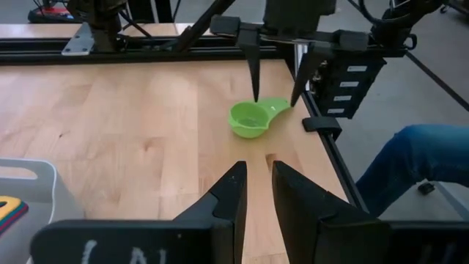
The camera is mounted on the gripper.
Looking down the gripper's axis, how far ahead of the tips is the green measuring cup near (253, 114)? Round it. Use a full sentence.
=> The remaining forward travel before the fingers are even with the green measuring cup near (253, 114) is 25 cm.
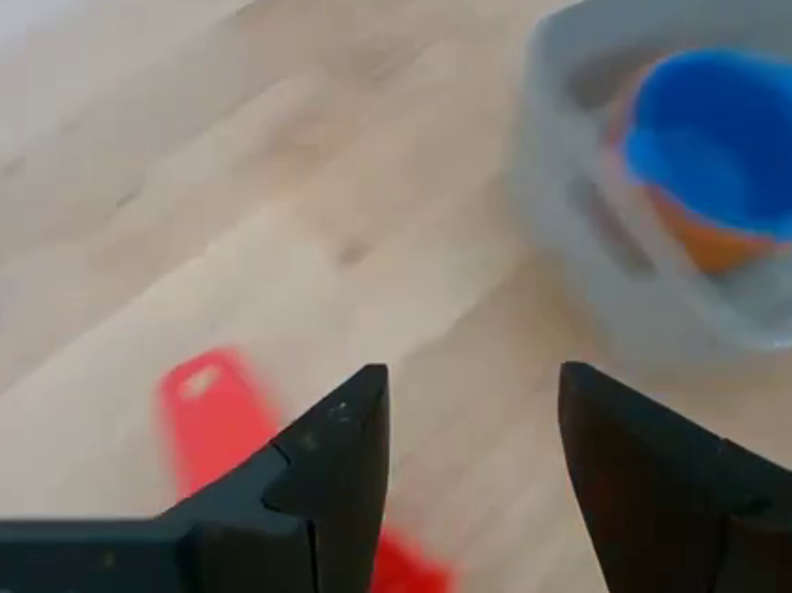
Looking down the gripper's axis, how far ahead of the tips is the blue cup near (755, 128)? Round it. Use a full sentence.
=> The remaining forward travel before the fingers are even with the blue cup near (755, 128) is 16 cm.
